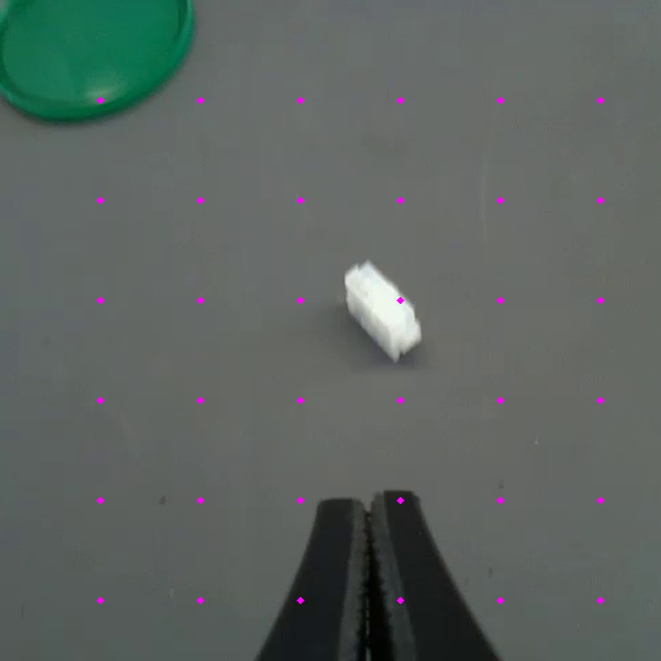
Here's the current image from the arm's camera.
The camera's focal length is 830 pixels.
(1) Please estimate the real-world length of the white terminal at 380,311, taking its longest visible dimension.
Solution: about 3.4 cm
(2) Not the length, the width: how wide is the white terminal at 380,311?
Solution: about 1.7 cm
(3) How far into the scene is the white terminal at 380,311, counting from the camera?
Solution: about 26.1 cm
